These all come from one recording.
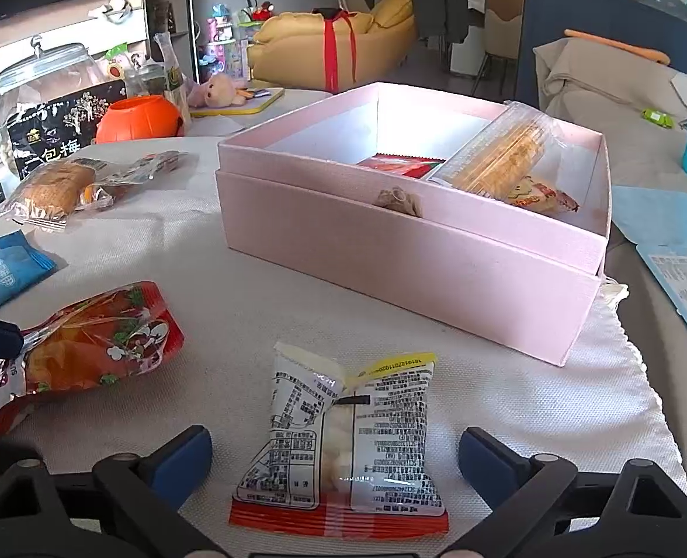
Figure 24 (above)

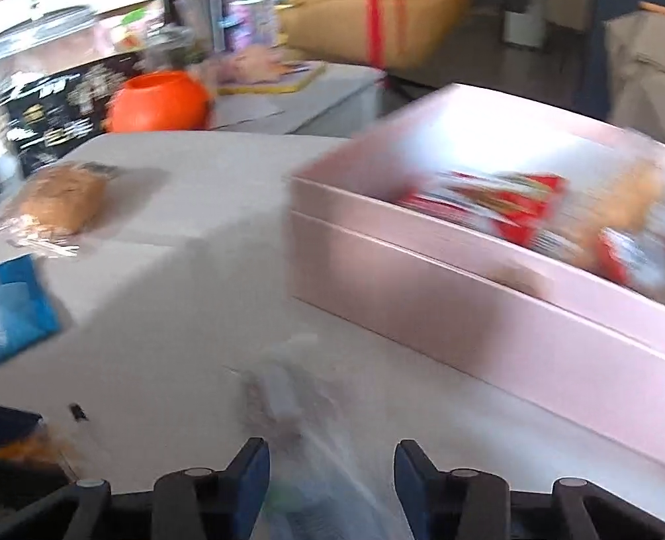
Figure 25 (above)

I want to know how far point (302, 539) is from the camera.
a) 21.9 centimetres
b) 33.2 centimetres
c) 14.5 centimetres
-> c)
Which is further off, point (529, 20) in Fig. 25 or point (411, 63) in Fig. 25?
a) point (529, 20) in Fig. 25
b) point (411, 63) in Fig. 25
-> a)
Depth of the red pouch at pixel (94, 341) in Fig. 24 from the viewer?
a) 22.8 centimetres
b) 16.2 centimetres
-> b)
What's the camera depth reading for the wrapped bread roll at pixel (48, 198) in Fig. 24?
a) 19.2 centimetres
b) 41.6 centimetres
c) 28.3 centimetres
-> c)
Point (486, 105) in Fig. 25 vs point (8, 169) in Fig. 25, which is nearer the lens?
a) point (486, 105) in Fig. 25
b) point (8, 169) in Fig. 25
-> a)
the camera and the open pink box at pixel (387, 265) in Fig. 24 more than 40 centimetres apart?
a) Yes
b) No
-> b)
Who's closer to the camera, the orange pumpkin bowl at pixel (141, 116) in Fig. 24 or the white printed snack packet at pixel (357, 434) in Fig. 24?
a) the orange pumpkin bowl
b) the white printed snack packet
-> b)
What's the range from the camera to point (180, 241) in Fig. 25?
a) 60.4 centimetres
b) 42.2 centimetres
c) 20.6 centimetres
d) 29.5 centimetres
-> d)
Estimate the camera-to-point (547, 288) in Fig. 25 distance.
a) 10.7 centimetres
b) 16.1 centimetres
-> b)
